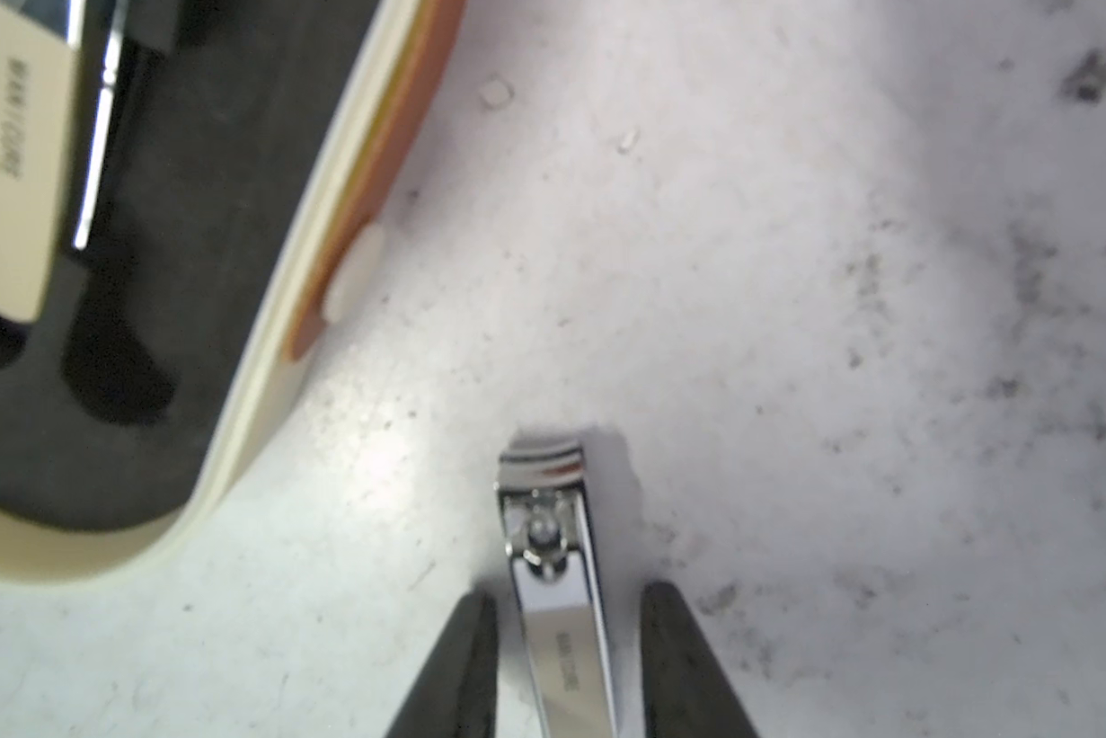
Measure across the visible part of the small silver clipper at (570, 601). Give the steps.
Real size ≈ 1.2 cm
Opposite edges: (517, 608), (601, 597)
Size in the image = √((601 − 517)² + (608 − 597)²) = 85 px
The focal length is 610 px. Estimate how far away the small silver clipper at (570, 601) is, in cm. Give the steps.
Distance from the camera = focal length × real size / size in the image = 610 × 1.2 / 85 = 8.6 cm
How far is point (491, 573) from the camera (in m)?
0.096
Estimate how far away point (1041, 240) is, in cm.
8.1
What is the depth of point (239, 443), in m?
0.070
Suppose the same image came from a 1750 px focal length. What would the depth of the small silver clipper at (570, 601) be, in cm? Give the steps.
Distance from the camera = focal length × real size / size in the image = 1750 × 1.2 / 85 = 24.7 cm
